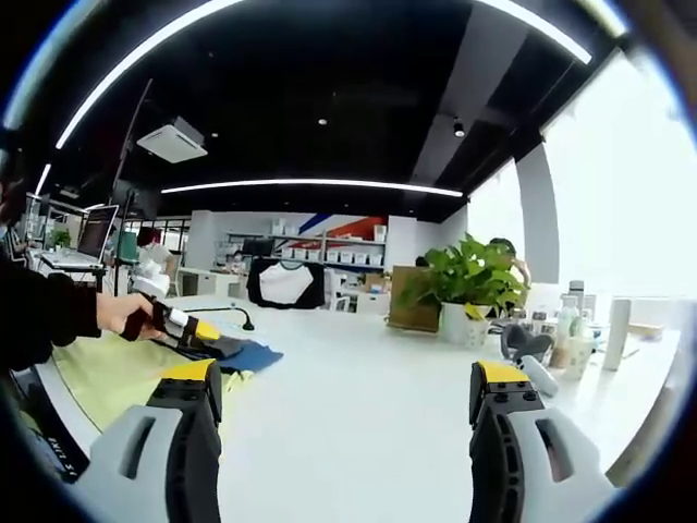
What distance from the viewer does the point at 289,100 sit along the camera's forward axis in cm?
223.3

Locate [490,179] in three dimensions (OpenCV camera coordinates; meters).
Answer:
(2.311, -1.303, 2.980)

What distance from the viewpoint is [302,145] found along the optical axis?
3282mm

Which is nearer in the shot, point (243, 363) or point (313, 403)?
point (313, 403)

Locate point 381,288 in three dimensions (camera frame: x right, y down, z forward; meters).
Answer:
(0.494, 0.379, 3.137)

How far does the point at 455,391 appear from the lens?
32.2 cm

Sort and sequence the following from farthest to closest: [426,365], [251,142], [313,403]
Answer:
1. [251,142]
2. [426,365]
3. [313,403]

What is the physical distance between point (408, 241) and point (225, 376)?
5.330 meters

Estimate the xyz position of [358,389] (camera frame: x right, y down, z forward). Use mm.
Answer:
(22, 215, 340)

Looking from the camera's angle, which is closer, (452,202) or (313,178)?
(313,178)

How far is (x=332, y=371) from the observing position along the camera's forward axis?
0.415 meters

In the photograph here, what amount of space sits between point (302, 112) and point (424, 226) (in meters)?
4.014

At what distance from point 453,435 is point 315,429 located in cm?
17.1

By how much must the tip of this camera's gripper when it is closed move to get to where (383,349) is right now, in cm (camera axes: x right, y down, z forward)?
(9.1, 18.3, 45.6)

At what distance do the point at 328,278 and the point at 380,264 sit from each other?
268.3 centimetres

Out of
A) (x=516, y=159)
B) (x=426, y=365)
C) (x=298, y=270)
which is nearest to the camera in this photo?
(x=426, y=365)

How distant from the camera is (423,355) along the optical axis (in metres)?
0.535

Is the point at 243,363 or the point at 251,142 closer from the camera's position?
the point at 243,363

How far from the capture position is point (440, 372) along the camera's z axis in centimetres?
42.0

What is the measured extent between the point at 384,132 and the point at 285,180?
2.035 meters

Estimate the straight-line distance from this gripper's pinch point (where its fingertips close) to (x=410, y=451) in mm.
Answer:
172

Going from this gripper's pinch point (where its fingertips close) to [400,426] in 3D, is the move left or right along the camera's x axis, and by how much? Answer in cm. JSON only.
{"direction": "right", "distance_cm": 5.8}

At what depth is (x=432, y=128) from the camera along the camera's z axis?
2301 millimetres

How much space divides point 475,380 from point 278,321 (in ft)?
2.570

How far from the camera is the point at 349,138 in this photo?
3.030 meters

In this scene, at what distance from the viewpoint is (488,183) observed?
3.108m

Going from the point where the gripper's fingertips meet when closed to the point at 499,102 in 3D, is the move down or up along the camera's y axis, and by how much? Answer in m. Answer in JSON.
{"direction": "up", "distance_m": 1.696}
